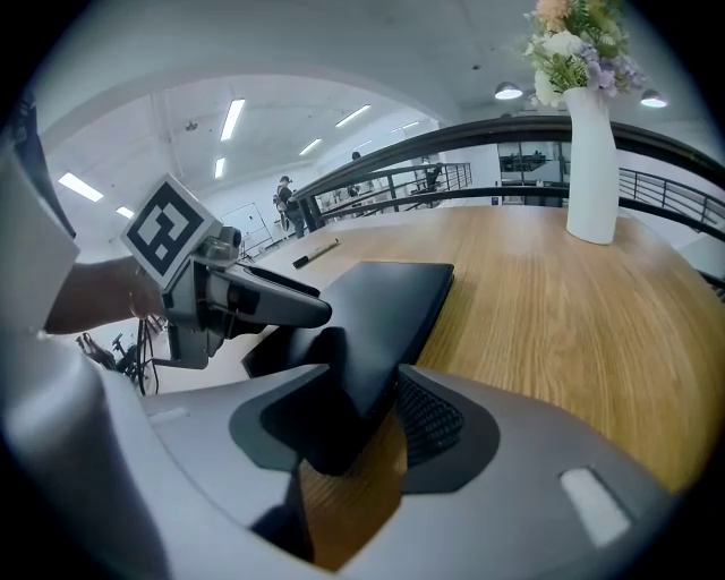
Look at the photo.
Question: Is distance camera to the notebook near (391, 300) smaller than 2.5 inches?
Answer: No.

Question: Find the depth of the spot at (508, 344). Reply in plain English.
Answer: The depth of the spot at (508, 344) is 4.0 inches.

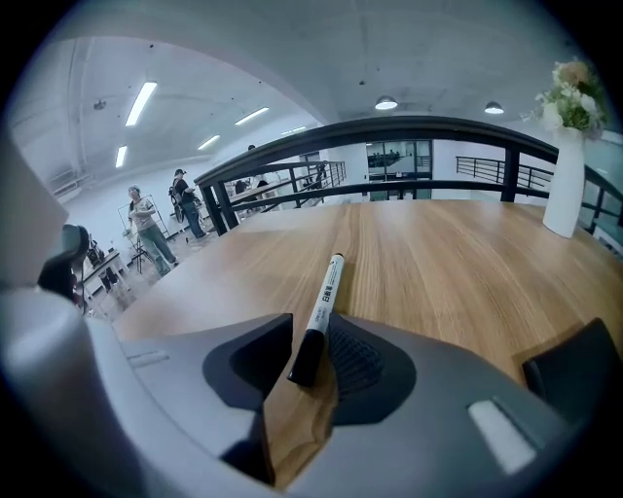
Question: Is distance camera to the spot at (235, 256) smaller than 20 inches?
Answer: Yes.

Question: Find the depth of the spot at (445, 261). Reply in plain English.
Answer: The depth of the spot at (445, 261) is 5.8 inches.

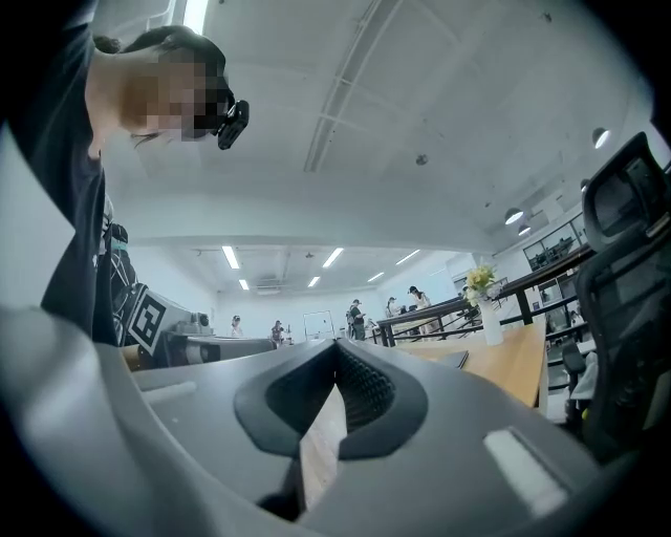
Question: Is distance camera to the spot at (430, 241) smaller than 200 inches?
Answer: Yes.

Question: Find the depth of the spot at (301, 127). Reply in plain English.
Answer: The depth of the spot at (301, 127) is 70.2 inches.

